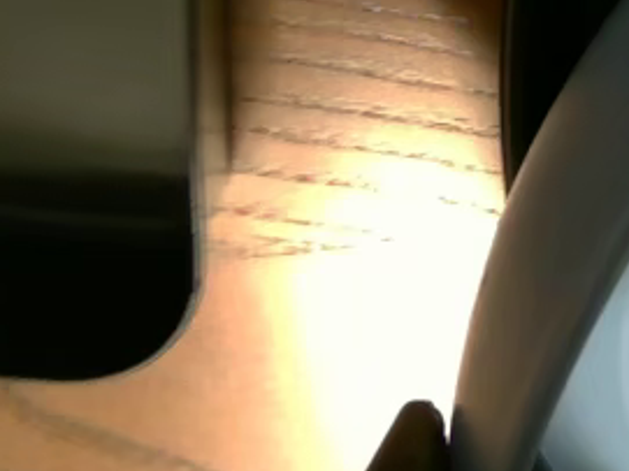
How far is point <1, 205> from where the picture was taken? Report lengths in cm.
Roughly 17 centimetres.

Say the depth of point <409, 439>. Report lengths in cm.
Roughly 8 centimetres.

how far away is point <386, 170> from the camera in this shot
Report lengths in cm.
Roughly 15 centimetres.

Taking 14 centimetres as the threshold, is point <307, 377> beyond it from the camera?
Yes.

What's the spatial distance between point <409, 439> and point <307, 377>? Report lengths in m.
Roughly 0.10 metres.

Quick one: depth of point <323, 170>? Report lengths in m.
Roughly 0.16 metres.

